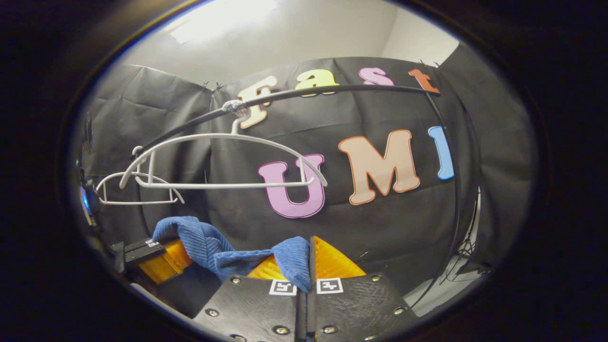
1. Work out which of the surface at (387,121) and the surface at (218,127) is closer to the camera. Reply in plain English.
The closer one is the surface at (387,121).
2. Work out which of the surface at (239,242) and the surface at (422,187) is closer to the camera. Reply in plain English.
The closer one is the surface at (422,187).
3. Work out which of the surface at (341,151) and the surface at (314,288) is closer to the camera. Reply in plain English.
The closer one is the surface at (314,288).
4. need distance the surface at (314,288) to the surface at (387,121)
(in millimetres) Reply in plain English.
Roughly 764 mm in a straight line.
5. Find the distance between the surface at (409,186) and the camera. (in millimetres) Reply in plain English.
Looks like 577 mm.
